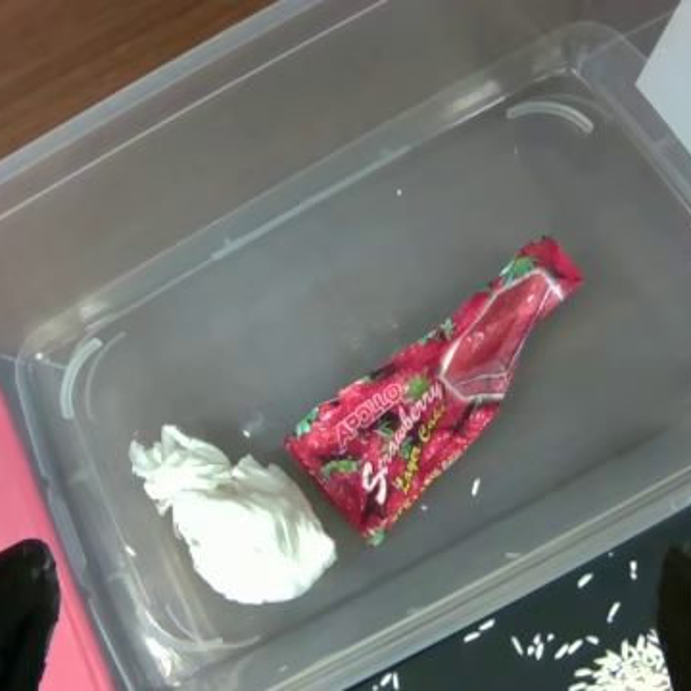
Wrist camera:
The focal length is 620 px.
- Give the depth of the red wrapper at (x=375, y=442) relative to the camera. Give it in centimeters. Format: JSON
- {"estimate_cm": 24.7}
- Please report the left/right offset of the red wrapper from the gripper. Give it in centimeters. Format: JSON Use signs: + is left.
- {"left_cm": -0.7}
